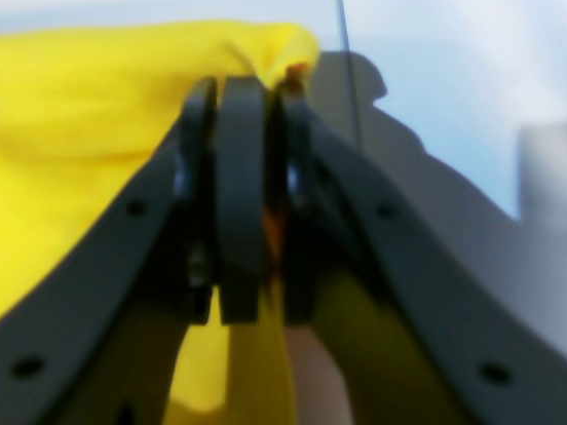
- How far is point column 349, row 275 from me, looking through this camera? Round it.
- Roughly 8 cm.
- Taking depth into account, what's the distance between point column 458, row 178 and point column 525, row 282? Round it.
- Looks like 3 cm.
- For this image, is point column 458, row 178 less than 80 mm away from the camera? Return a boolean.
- false
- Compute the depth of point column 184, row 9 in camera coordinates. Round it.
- 14 cm.
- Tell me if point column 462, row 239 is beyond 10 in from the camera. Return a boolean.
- false
